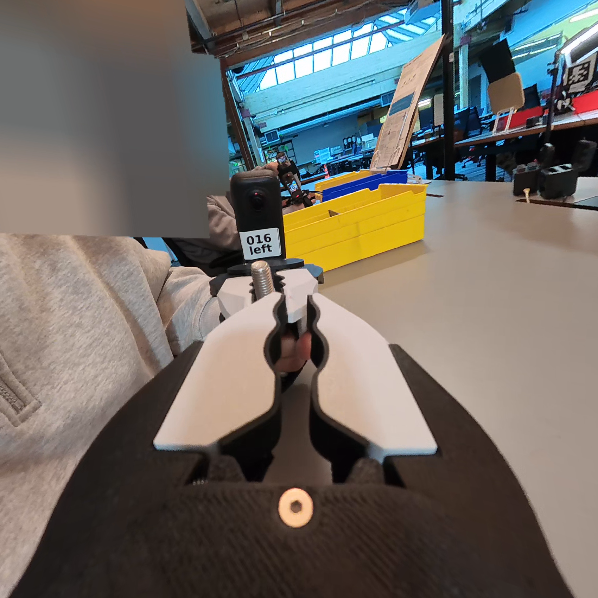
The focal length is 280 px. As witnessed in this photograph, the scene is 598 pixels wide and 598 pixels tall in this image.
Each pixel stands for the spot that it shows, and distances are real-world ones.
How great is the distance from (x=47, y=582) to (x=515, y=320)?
0.366 metres

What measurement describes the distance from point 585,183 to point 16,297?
0.945 meters

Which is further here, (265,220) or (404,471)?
(265,220)

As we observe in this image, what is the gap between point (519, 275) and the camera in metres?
0.370

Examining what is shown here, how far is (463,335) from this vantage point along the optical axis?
295mm

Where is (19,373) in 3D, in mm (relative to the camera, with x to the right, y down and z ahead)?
(-180, 49, 179)

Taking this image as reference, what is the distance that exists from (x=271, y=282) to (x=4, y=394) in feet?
0.579

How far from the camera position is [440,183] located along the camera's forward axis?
1.136 m

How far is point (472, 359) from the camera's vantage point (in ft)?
0.858

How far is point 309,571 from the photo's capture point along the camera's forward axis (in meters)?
0.041

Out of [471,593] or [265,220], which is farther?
[265,220]

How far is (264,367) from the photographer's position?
85mm

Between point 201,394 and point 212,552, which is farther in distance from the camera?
point 201,394

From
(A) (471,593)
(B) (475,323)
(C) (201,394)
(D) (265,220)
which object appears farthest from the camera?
(B) (475,323)

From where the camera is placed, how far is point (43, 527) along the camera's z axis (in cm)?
15.4

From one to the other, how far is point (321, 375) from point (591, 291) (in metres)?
0.377

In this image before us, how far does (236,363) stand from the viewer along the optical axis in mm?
86

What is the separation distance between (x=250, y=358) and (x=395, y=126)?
4.774 feet

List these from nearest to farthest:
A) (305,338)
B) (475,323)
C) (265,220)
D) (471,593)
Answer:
(471,593)
(305,338)
(265,220)
(475,323)

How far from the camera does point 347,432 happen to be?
66 millimetres

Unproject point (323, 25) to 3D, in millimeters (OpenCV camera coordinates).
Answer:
(407, -4672, 5108)

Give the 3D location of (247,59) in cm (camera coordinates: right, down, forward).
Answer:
(-89.4, -408.8, 507.9)

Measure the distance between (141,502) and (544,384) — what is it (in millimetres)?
278
